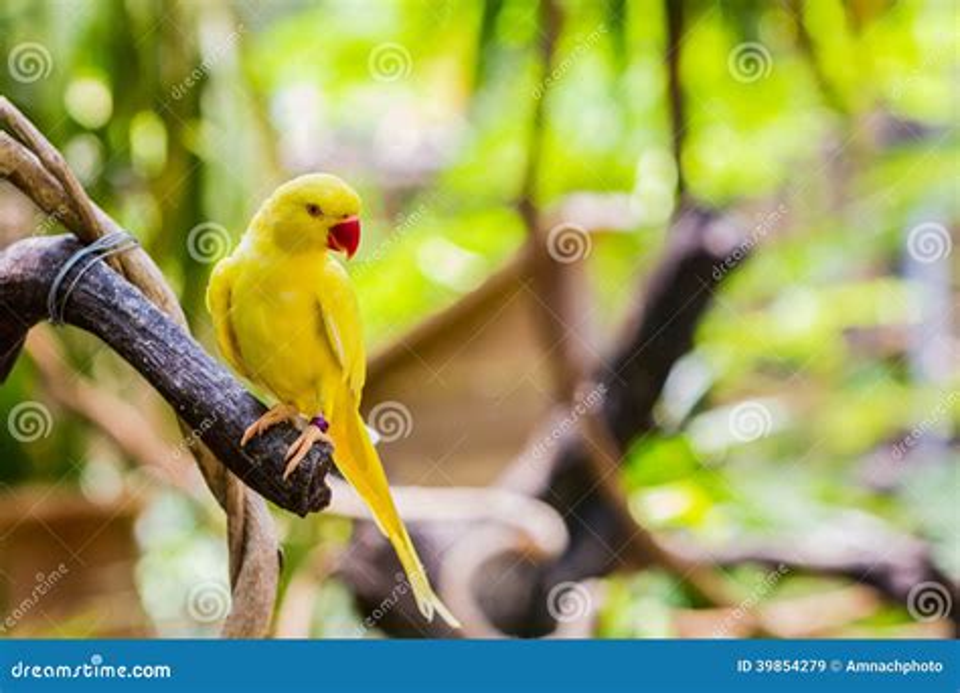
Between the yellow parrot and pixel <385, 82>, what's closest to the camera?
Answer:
the yellow parrot
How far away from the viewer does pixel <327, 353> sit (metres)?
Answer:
1.41 m
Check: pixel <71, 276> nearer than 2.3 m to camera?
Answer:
yes
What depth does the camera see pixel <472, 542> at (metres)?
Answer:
1.81 m
